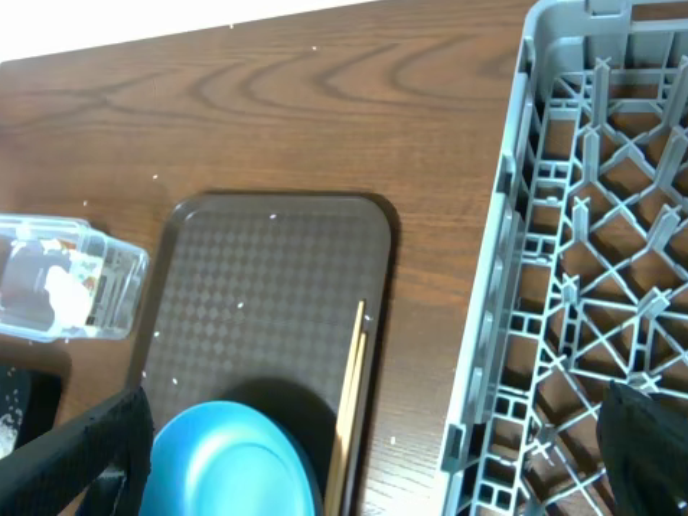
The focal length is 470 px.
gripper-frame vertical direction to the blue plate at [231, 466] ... down
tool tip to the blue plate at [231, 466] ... 428 millimeters
